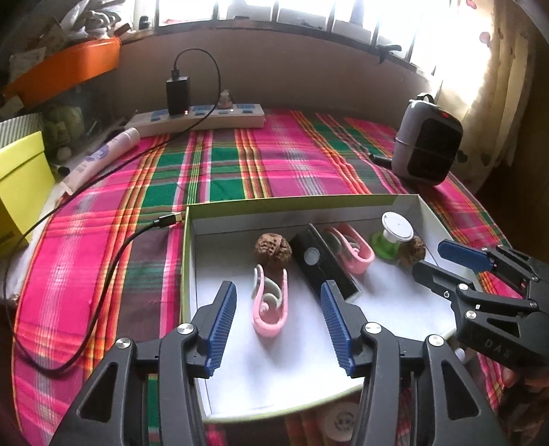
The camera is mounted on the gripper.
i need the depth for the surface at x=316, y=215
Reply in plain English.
The camera is separated from the surface at x=316, y=215 by 199 millimeters.
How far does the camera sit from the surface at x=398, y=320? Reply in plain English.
The camera's distance to the surface at x=398, y=320 comes out to 146 millimeters.
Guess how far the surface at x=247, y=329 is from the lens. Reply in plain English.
The surface at x=247, y=329 sits 134 millimeters from the camera.
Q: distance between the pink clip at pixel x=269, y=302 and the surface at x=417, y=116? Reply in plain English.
Taking depth into account, the pink clip at pixel x=269, y=302 and the surface at x=417, y=116 are 303 millimeters apart.
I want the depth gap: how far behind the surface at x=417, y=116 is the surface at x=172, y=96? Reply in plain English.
In this image, the surface at x=172, y=96 is behind the surface at x=417, y=116 by roughly 70 millimeters.
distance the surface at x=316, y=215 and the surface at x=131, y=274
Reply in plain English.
distance from the surface at x=316, y=215 to the surface at x=131, y=274 is roughly 170 millimeters
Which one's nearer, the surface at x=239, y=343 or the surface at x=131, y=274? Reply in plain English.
Measured from the camera, the closer of the surface at x=239, y=343 and the surface at x=131, y=274 is the surface at x=239, y=343.
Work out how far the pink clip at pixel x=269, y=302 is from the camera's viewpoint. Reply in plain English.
The depth of the pink clip at pixel x=269, y=302 is 139 millimeters.
